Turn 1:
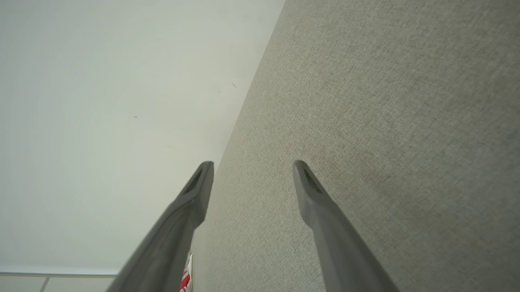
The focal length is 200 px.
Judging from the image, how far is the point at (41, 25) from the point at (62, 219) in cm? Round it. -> 70
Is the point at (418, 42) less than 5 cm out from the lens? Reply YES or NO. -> NO
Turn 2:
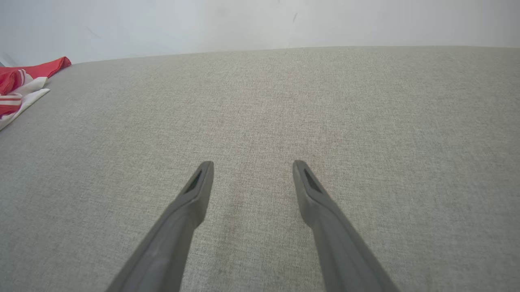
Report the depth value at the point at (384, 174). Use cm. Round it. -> 15
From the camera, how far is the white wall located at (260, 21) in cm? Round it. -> 44
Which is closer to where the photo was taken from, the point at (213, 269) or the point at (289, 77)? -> point at (213, 269)
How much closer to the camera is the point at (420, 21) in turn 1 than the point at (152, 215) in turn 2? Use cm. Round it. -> 3
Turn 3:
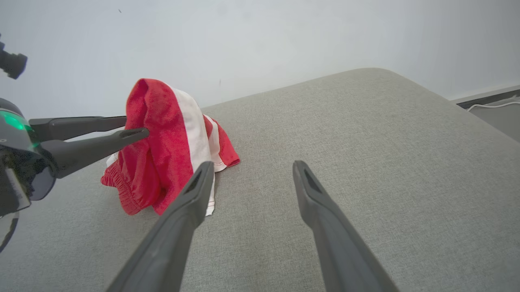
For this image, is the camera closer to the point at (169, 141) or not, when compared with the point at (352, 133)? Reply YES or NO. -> YES
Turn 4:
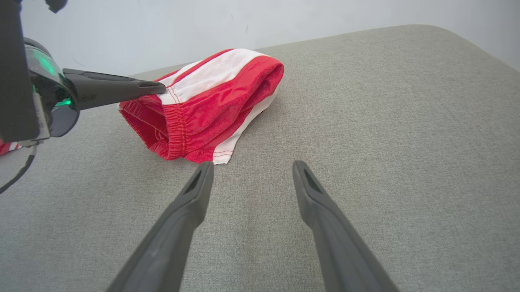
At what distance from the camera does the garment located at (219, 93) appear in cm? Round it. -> 21
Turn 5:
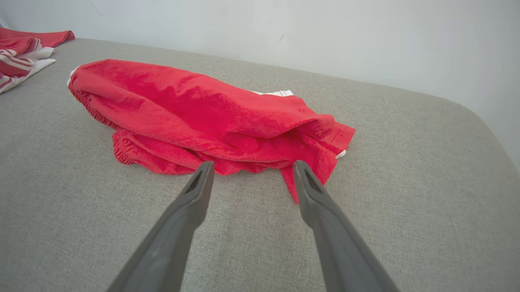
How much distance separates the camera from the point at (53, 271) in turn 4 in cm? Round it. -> 20
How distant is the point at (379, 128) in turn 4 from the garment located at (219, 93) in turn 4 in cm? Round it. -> 18
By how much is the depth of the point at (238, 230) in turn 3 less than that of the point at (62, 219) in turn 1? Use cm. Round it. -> 51
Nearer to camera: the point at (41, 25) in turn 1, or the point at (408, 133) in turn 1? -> point at (408, 133) in turn 1
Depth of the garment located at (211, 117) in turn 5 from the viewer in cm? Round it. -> 20
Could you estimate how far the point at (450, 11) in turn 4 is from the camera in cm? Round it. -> 49
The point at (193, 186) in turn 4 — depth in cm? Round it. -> 9
